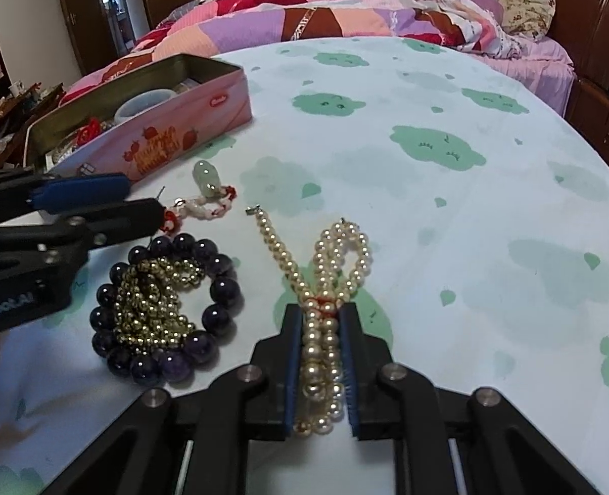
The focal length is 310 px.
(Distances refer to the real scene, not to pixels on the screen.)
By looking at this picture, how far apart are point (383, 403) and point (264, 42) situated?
903mm

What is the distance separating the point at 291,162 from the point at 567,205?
189 millimetres

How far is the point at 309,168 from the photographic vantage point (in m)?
0.193

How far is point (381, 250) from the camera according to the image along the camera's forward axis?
5.78 inches

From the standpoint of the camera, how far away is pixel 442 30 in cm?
79.8

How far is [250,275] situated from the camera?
145mm

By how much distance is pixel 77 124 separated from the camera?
0.251 metres

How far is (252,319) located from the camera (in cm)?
13.0

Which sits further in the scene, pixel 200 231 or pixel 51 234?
pixel 200 231

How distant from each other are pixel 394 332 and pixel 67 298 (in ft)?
0.394

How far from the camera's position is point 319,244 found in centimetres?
15.0

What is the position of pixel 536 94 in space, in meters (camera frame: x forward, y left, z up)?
(0.829, -0.890, 0.579)

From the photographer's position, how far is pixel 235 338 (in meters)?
0.125

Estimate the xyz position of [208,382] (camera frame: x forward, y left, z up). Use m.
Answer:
(0.113, 0.039, -0.055)

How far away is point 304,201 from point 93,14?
4.106 meters

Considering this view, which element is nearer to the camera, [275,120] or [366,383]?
[366,383]

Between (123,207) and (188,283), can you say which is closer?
(123,207)

